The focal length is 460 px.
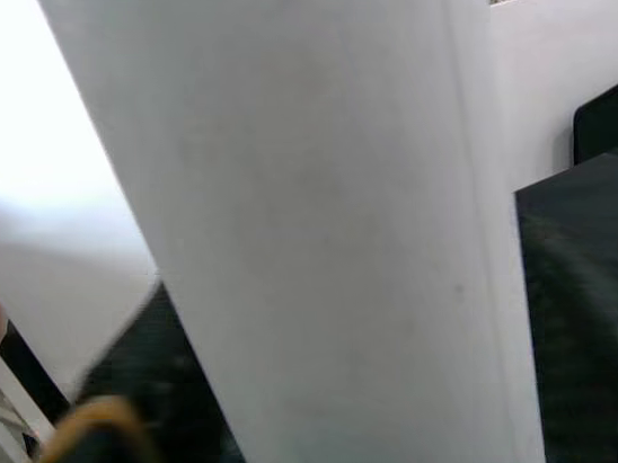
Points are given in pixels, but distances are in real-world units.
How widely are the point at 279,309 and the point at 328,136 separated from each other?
2.0 cm

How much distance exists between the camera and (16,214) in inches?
33.02

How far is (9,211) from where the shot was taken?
835 mm

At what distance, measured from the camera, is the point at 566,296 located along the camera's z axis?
60 mm

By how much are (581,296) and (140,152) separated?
58 millimetres

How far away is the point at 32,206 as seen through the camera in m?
0.838

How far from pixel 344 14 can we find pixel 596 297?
0.156 feet

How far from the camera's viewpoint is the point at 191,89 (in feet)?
0.151

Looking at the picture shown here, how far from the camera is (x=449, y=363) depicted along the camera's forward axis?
5.2cm

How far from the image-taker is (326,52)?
0.140ft

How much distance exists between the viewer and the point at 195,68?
4.5 cm

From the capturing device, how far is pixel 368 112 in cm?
4.4

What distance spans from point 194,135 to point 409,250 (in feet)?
0.085

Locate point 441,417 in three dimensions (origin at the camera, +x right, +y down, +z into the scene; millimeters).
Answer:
(15, 21, 53)

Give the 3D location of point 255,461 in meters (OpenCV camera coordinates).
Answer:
(-0.007, 0.030, 0.062)

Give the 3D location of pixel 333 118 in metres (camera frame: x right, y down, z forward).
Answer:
(0.002, -0.011, 0.045)

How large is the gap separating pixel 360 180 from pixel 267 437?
0.115 feet

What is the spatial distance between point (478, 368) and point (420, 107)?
0.100 ft
